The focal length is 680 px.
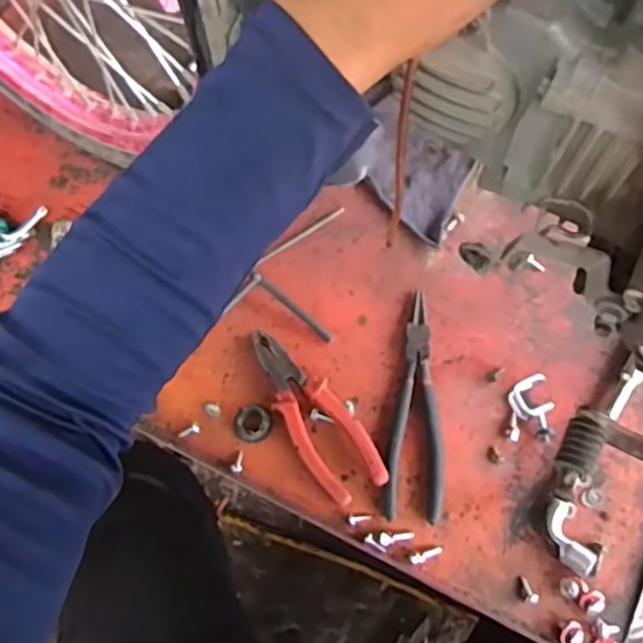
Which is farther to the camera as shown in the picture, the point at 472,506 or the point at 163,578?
the point at 163,578

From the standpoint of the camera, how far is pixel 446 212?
70.9 cm

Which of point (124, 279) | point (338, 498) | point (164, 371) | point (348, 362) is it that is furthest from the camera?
point (348, 362)

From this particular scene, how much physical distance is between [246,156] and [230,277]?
0.226 ft

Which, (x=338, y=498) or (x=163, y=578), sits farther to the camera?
(x=163, y=578)

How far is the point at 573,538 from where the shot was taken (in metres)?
0.57

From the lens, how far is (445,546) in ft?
1.89

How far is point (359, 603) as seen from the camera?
3.143 ft

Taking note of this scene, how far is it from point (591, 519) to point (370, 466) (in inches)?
7.59

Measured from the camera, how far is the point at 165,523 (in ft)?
2.42

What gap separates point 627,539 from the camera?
1.868ft

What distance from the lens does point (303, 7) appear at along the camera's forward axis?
0.915 feet

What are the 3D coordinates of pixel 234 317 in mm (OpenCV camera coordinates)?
(-86, -4, 673)

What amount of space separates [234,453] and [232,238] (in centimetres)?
34.0

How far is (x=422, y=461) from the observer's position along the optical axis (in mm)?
603

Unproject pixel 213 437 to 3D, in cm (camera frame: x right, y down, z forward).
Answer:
(-9.8, 10.5, 62.0)

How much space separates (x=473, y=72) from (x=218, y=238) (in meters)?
0.15

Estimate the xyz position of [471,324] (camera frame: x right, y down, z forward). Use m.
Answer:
(0.145, 0.003, 0.661)

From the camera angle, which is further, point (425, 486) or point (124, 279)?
point (425, 486)

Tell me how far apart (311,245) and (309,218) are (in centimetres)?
3.3

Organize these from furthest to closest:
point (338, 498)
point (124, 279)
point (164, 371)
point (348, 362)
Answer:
point (348, 362) > point (338, 498) > point (164, 371) > point (124, 279)

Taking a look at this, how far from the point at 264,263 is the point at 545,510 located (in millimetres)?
347

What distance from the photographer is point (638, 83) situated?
310 millimetres
